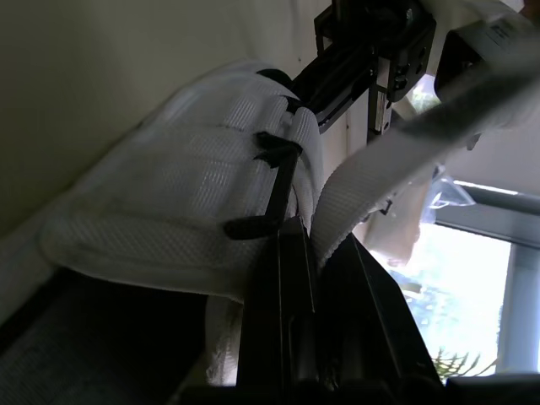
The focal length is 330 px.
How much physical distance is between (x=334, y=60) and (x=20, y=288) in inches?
6.13

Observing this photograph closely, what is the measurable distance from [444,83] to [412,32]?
3.4 centimetres

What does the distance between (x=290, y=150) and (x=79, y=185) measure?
6.4 centimetres

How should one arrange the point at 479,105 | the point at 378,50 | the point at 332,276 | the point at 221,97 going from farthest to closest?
the point at 378,50
the point at 221,97
the point at 479,105
the point at 332,276

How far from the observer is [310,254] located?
76mm

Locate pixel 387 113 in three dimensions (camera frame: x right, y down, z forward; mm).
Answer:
(73, -58, 209)

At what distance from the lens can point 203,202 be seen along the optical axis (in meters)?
0.09

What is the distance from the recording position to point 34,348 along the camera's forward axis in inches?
3.62

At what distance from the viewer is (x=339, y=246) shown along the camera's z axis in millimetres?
75

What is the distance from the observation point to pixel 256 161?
100 millimetres

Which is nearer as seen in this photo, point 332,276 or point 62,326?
point 332,276

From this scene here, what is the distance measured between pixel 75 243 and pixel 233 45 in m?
0.12

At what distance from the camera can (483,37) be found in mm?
146

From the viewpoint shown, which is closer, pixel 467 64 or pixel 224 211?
pixel 224 211

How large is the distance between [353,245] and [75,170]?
86mm

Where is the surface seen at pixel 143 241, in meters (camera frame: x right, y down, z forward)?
(-0.031, 0.009, 0.079)

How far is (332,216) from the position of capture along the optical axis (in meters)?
0.08

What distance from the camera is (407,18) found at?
0.521 ft

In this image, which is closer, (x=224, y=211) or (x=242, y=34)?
(x=224, y=211)

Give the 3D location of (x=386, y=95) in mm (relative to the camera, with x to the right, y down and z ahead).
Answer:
(65, -63, 191)

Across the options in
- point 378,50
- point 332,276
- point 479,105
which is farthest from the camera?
point 378,50

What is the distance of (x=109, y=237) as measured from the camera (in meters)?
0.08
